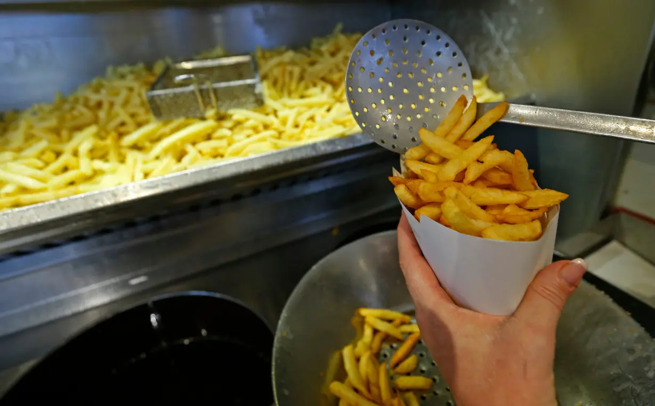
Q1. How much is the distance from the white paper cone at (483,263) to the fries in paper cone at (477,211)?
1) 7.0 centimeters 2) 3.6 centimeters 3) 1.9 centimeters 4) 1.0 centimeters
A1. 2

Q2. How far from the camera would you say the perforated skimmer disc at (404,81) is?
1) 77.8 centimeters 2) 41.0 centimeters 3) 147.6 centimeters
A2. 2

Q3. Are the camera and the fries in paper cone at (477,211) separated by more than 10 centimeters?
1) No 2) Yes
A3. 2

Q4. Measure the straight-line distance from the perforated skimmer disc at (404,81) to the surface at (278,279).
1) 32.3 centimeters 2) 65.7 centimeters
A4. 1

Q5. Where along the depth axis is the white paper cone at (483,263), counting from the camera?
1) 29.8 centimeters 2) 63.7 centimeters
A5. 1

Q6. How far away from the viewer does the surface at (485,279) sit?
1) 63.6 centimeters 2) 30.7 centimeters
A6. 2

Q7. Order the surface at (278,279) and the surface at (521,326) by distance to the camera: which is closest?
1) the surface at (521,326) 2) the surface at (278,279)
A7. 1

